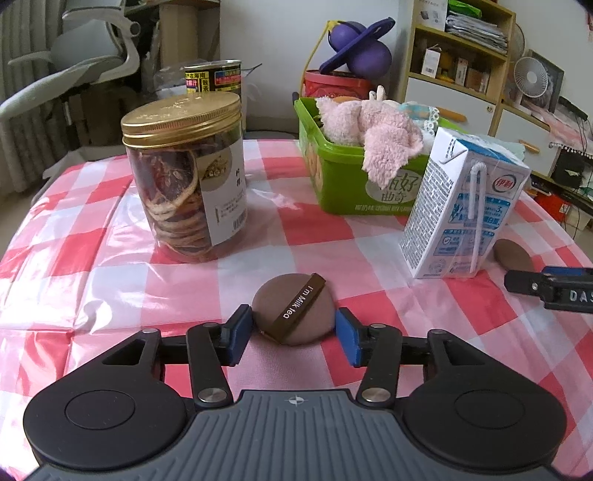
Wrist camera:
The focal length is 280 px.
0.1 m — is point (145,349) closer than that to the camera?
Yes
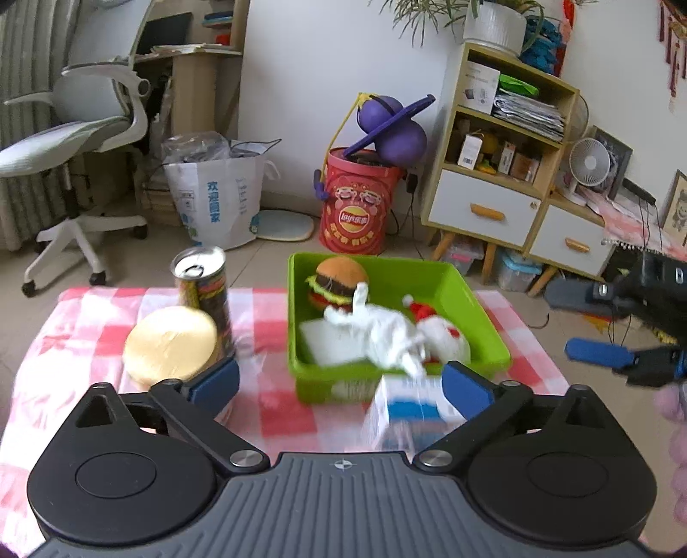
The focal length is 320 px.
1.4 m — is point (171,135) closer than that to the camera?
Yes
